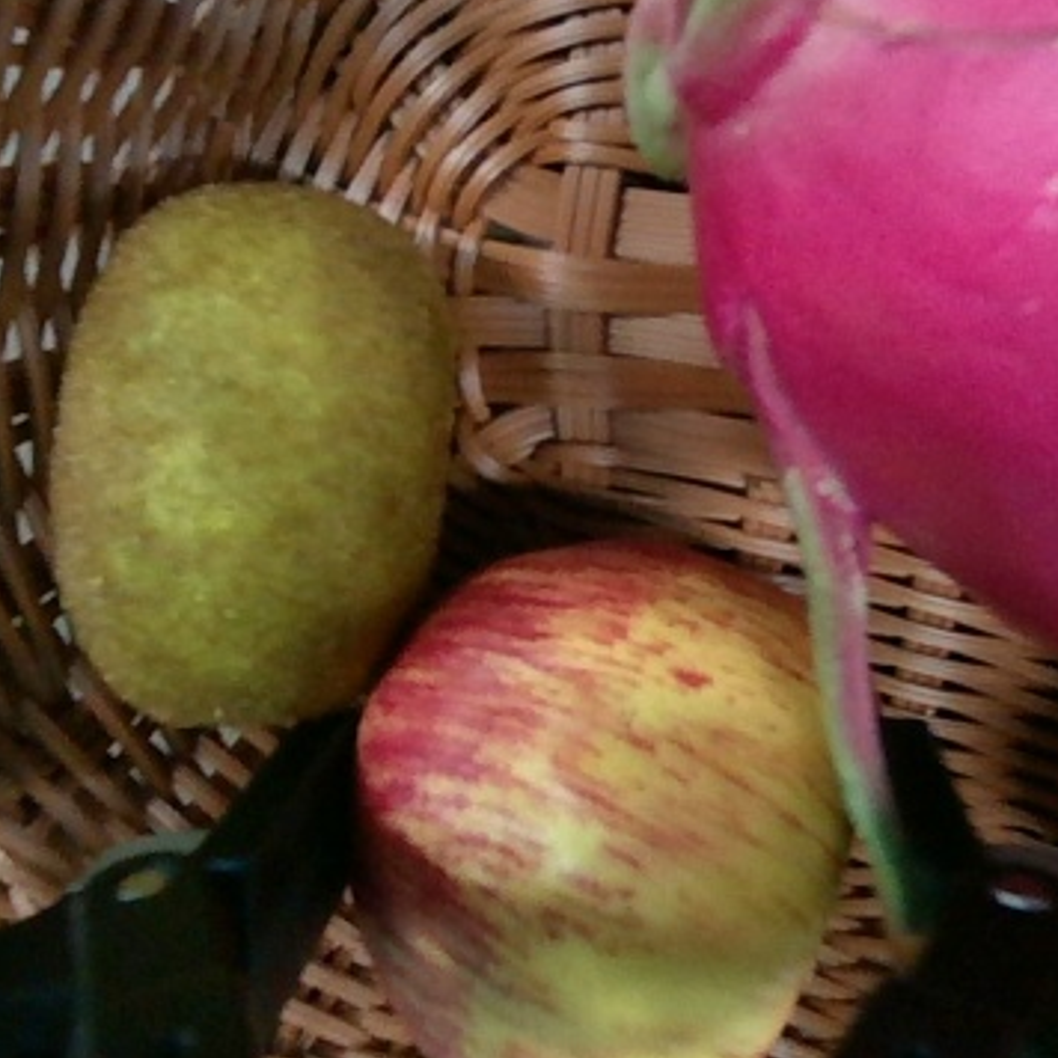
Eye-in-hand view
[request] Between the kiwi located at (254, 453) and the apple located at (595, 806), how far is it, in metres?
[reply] Approx. 0.052 metres
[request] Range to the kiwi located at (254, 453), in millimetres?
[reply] Approx. 120 millimetres
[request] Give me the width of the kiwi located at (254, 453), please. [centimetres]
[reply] Approx. 4.3 centimetres
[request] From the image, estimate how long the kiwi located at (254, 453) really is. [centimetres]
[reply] Approx. 6.4 centimetres
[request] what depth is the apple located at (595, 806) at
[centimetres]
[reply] Approx. 12.3 centimetres
